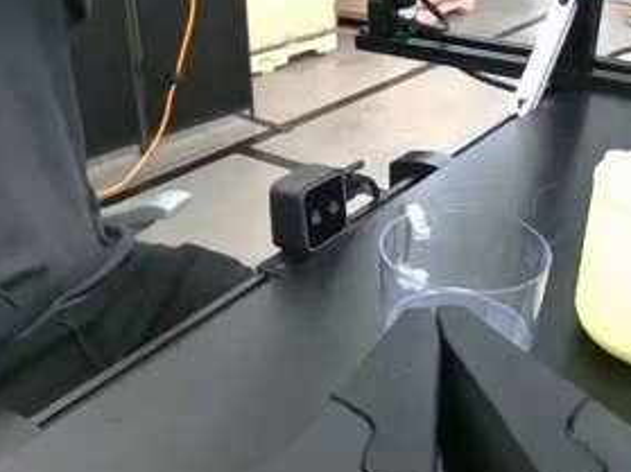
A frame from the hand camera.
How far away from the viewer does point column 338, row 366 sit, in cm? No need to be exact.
around 37 cm
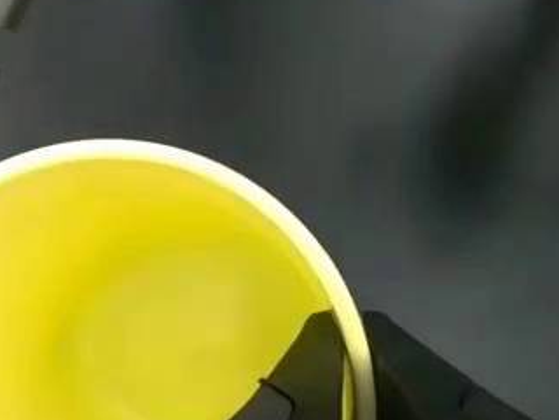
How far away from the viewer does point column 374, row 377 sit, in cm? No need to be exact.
around 8 cm
